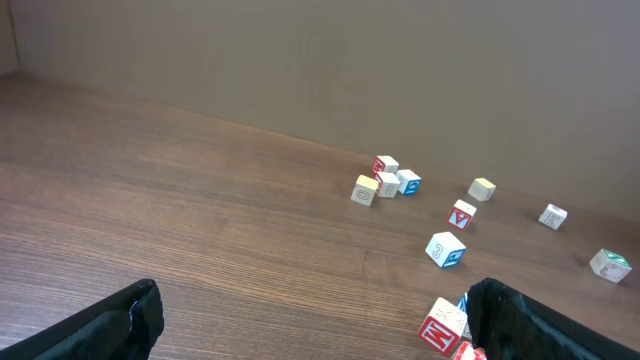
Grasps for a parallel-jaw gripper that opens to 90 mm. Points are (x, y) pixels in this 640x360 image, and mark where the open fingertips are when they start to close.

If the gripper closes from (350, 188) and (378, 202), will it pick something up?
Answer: Yes

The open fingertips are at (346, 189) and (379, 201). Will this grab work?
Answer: Yes

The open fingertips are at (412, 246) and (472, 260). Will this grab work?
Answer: Yes

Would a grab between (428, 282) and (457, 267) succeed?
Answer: No

